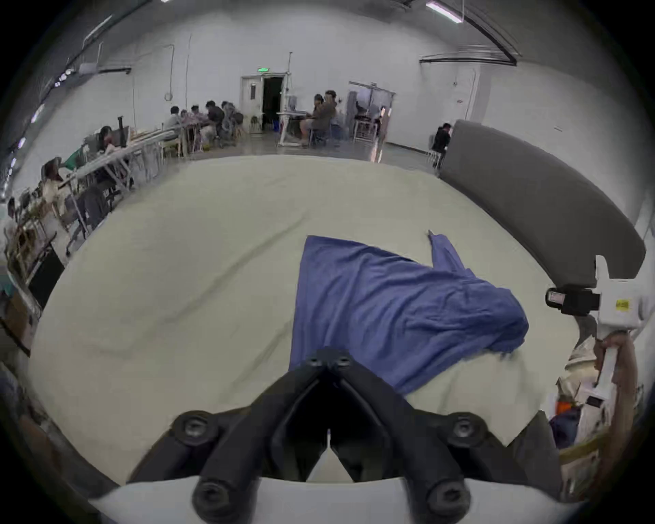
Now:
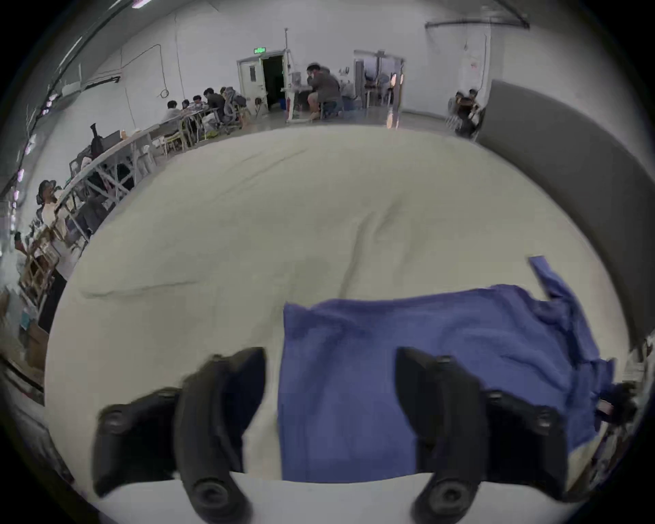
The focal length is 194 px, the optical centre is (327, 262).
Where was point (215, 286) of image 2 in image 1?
[234, 242]
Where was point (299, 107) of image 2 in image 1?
[291, 132]
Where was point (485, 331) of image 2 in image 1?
[386, 274]
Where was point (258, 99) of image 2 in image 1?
[254, 118]
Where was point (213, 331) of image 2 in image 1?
[233, 261]
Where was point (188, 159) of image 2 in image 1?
[197, 167]
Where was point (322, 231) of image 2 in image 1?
[297, 222]
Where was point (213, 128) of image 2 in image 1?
[208, 140]
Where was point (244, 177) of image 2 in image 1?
[248, 189]
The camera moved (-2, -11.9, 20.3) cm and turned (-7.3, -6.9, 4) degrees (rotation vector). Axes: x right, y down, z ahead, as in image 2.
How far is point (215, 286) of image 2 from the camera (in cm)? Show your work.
In image 1: (234, 242)
Lens distortion: too large to triangulate
Estimated depth ≈ 22.8 cm
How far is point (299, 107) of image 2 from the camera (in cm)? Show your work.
In image 1: (291, 132)
Lens distortion: too large to triangulate
Estimated depth ≈ 316.4 cm
